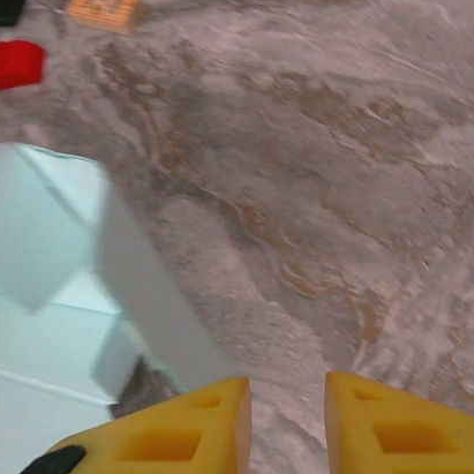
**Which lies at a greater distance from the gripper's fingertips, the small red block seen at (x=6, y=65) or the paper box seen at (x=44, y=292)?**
small red block

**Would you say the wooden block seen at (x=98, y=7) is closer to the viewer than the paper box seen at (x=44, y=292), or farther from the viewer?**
farther

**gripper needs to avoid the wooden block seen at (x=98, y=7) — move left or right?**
right

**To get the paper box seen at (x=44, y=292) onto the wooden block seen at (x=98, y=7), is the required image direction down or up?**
up

